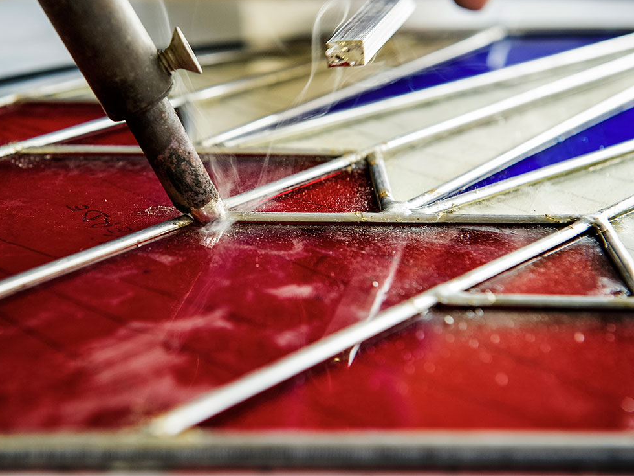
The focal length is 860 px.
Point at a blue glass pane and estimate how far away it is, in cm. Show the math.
Pixel: (479, 63)
Opposite edges: (329, 110), (615, 35)
Span in pixels = √((615 - 329)² + (110 - 35)²) = 296 px
True span ≈ 11.1 cm
Distance = focal length × true span / span in pixels = 860 × 11.1 / 296 = 32.2 cm
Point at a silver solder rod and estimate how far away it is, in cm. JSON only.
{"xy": [378, 17], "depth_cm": 21.9}
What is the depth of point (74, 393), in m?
0.155
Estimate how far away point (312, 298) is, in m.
0.178
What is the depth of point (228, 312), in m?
0.174
